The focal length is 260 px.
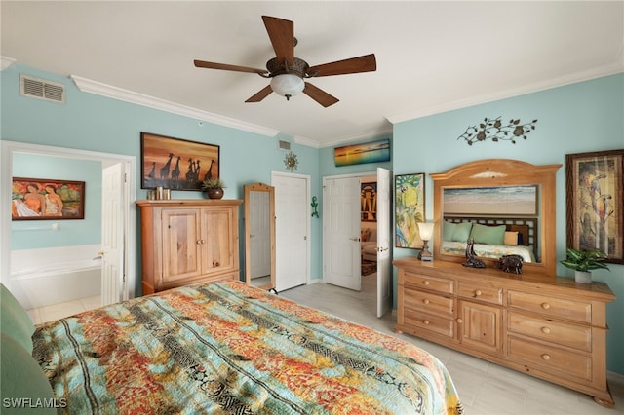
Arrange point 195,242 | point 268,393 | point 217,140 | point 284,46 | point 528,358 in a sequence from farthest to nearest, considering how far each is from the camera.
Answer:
point 217,140
point 195,242
point 528,358
point 284,46
point 268,393

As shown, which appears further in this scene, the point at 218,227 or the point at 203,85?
the point at 218,227

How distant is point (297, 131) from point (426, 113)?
195 centimetres

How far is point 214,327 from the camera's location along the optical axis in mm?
1553

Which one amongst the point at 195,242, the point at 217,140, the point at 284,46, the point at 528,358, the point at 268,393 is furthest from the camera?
the point at 217,140

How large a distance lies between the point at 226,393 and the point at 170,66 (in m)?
2.47

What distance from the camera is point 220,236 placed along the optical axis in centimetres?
314

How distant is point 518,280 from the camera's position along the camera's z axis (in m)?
2.30

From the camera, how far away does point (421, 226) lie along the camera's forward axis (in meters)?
3.04

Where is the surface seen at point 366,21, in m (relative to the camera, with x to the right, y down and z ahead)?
(0.35, -1.21, 1.70)

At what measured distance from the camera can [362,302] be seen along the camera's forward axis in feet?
13.2

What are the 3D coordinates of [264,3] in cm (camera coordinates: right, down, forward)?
(-28, -122, 155)

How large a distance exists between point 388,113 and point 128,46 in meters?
2.77

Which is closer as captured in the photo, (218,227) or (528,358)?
(528,358)

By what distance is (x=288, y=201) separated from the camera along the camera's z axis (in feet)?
14.9

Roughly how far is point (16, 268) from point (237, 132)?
140 inches

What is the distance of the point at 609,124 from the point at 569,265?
1280mm

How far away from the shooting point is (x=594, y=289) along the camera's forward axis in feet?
6.68

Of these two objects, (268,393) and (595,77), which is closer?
(268,393)

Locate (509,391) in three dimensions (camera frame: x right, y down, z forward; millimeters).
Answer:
(1597, 1487, 2104)

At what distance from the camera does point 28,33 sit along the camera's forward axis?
1.83 m

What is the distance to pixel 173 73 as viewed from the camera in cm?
237

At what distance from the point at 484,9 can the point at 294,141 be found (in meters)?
3.32
